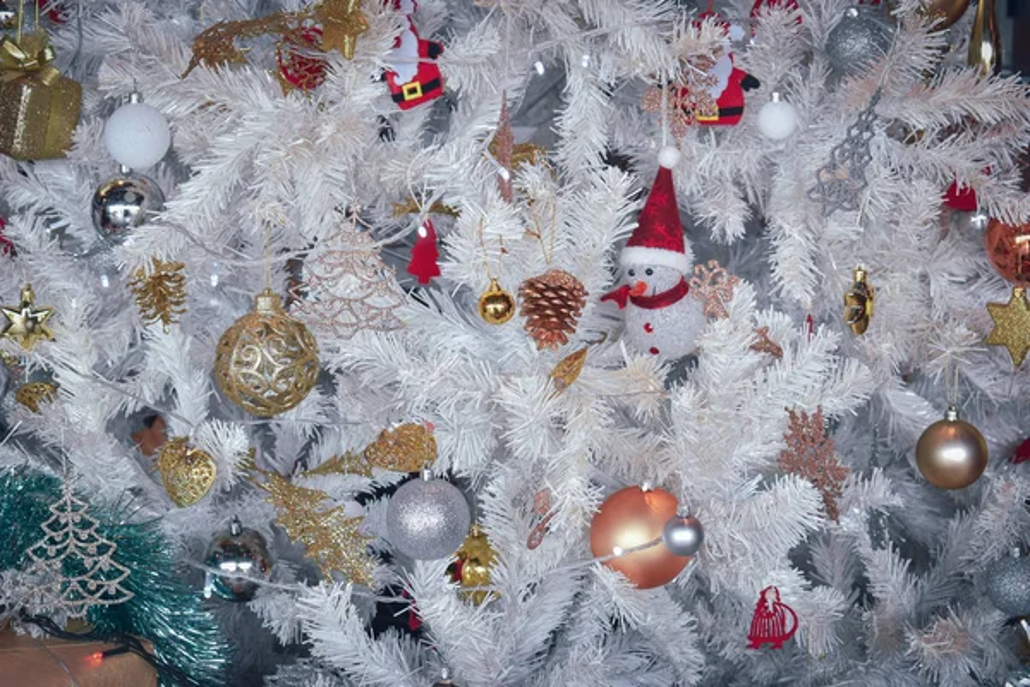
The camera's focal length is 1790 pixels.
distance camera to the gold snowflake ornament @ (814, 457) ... 137 cm
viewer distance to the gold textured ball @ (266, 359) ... 129 cm
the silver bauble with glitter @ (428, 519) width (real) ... 7 cm
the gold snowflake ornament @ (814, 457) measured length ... 9 cm
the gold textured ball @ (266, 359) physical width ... 8 cm
